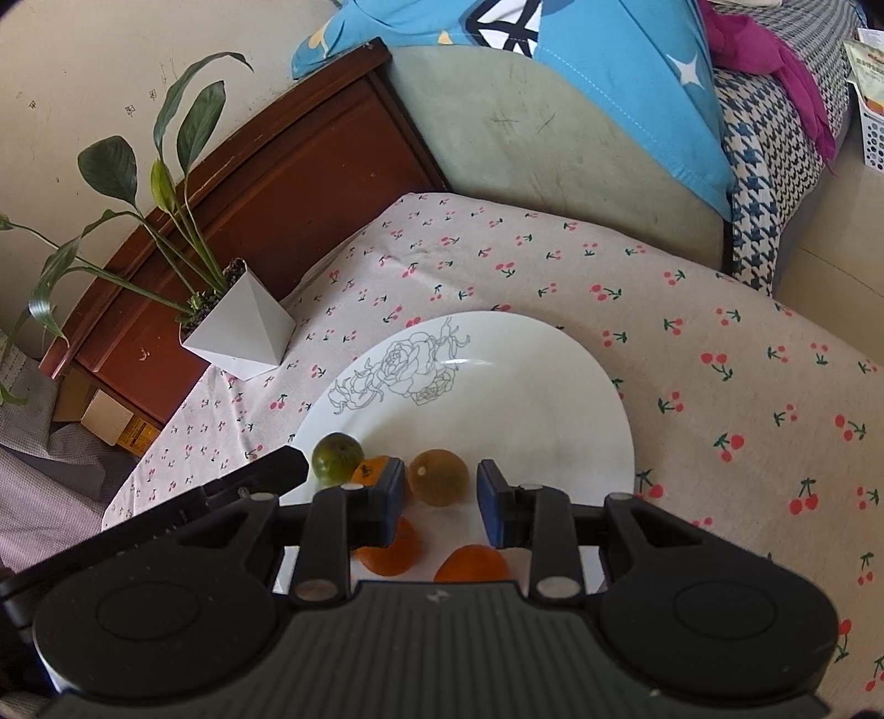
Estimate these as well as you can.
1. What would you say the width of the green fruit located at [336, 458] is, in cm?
2.3cm
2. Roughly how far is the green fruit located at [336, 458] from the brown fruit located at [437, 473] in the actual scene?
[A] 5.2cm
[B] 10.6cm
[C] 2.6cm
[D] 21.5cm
A
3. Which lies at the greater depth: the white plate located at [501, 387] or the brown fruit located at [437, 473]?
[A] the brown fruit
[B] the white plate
B
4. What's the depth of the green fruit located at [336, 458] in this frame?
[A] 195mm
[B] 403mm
A
